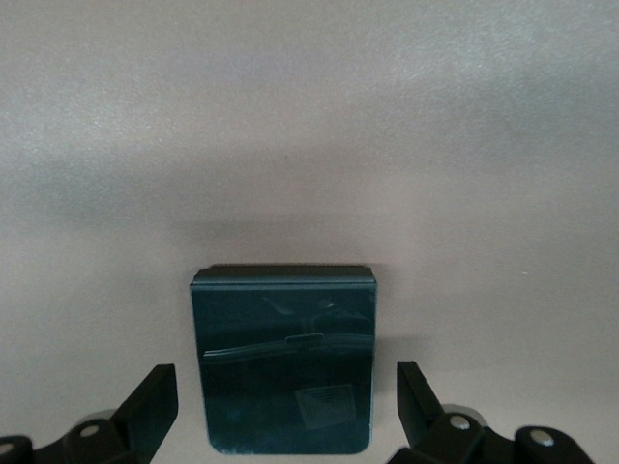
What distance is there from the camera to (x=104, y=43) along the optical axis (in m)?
0.131

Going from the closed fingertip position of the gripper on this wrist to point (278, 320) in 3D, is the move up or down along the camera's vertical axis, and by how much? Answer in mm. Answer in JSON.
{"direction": "up", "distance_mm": 27}

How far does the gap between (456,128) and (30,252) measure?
0.578 feet

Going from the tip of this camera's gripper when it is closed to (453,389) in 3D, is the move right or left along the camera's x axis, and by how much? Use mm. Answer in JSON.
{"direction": "right", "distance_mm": 75}

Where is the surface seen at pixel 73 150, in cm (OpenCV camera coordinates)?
(-9.0, -3.2, 14.1)

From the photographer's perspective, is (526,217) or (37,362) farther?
(37,362)

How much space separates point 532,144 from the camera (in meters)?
0.138

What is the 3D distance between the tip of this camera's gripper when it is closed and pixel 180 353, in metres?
0.048

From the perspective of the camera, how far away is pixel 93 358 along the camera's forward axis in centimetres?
16.5

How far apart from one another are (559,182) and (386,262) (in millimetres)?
72

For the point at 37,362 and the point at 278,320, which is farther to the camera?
the point at 37,362

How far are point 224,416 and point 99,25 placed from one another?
153 millimetres

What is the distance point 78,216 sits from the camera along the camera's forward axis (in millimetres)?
148

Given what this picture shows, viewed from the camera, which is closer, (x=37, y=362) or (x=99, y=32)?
(x=99, y=32)

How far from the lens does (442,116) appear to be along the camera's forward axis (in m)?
0.136

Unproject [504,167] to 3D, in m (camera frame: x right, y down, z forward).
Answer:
(0.073, -0.025, 0.141)

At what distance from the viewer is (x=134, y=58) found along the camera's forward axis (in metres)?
0.132

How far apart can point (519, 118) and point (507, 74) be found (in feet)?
0.053

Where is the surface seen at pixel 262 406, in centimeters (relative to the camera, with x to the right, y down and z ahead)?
(-2.0, 7.0, 15.0)

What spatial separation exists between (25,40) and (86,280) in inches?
3.60

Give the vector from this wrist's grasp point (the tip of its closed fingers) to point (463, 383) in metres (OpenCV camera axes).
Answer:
(0.079, 0.008, 0.004)

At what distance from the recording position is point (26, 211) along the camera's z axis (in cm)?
14.7

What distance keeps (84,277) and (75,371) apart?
0.155 ft

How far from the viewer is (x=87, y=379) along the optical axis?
16.8 cm

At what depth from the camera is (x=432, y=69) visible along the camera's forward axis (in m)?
0.132
